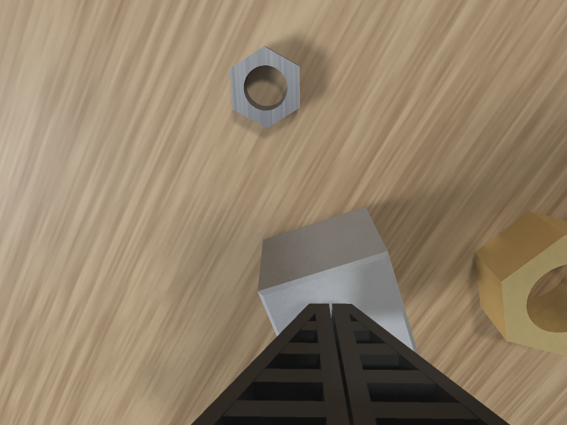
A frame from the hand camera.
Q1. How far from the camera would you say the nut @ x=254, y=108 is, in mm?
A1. Roughly 127 mm

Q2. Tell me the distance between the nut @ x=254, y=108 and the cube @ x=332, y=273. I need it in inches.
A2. Roughly 2.0 in

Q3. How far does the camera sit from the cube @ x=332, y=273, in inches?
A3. Roughly 4.6 in

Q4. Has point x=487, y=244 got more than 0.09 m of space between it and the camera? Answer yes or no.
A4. Yes

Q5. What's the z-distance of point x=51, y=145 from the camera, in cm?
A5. Roughly 14.1 cm

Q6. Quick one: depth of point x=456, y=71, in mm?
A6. Roughly 133 mm

